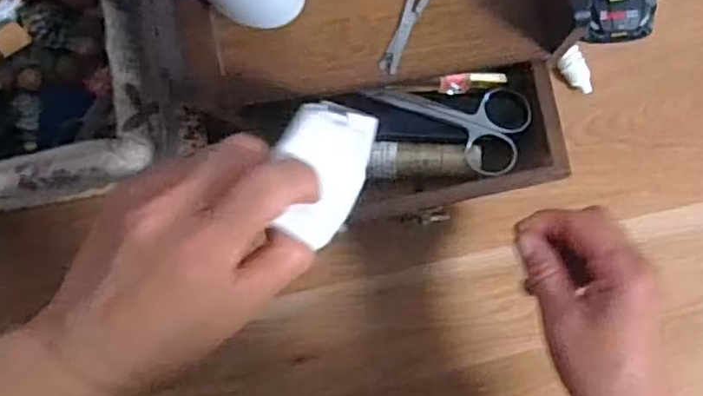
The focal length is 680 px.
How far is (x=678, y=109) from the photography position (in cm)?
48.5

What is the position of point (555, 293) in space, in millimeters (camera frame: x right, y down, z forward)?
(102, 48, 330)

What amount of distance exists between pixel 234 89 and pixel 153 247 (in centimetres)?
10.8

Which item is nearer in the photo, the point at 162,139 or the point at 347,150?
the point at 347,150

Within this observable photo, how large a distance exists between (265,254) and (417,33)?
13.3 cm

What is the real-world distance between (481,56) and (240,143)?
0.439 feet

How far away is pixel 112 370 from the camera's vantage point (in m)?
0.29

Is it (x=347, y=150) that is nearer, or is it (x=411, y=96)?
(x=347, y=150)

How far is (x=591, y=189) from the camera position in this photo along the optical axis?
0.48m

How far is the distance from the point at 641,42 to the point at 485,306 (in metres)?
0.23

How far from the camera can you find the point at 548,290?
33.3 centimetres

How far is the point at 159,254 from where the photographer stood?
10.73 inches

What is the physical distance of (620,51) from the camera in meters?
0.48

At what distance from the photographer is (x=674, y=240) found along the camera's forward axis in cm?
47.5

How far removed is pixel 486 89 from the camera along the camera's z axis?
14.88 inches

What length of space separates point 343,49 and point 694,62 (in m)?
0.31

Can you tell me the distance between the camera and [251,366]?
1.621ft

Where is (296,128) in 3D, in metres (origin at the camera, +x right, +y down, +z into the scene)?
(-0.021, -0.029, 0.293)

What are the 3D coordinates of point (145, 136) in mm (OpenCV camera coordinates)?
(-104, -34, 391)

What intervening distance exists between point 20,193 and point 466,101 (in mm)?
235
